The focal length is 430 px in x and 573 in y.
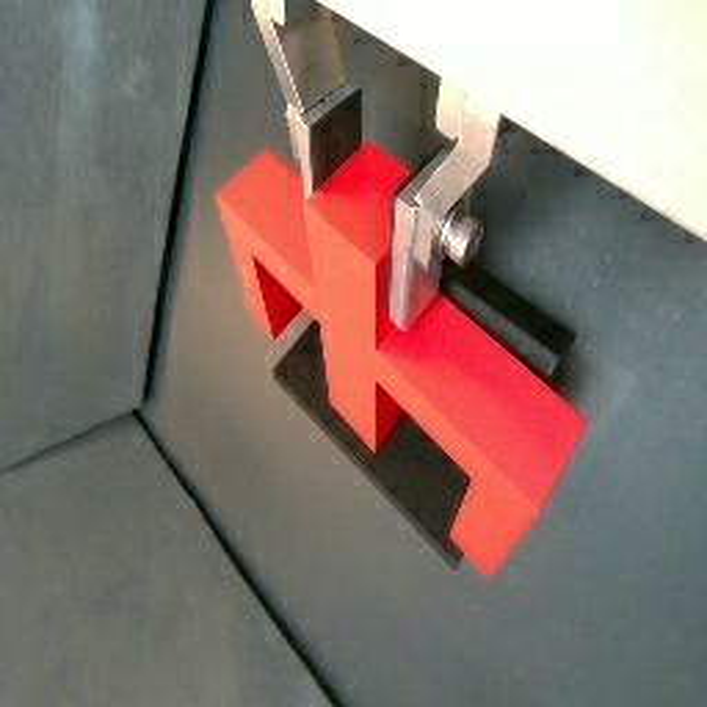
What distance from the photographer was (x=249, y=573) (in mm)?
333

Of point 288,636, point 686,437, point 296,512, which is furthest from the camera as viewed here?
point 288,636

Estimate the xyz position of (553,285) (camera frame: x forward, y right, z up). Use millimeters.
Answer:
(187, 91, 22)

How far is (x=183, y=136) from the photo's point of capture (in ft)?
0.99

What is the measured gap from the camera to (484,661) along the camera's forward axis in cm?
22.8

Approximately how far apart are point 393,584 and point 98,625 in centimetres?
23.3

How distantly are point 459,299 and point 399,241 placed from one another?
54 millimetres

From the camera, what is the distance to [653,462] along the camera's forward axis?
173 millimetres

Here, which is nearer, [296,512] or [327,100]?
[327,100]

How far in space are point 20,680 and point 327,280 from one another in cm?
34.9

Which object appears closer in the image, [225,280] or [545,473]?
[545,473]

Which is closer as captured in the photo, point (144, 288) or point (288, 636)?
point (288, 636)

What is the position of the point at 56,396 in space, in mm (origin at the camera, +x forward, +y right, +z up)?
(364, -246, -28)

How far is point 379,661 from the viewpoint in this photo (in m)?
0.27

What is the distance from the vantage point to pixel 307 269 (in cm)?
16.8

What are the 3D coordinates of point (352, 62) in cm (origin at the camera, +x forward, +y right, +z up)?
(22.9, 0.3, 11.7)

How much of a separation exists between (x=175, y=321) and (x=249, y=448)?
0.10m

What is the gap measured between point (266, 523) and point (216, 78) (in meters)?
0.23

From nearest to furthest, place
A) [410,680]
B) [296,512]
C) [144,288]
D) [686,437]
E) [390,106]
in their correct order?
1. [686,437]
2. [390,106]
3. [410,680]
4. [296,512]
5. [144,288]

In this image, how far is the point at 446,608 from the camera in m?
0.24

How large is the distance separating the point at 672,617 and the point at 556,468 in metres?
0.10

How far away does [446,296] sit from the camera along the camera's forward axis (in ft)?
0.54

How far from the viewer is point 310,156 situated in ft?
0.43
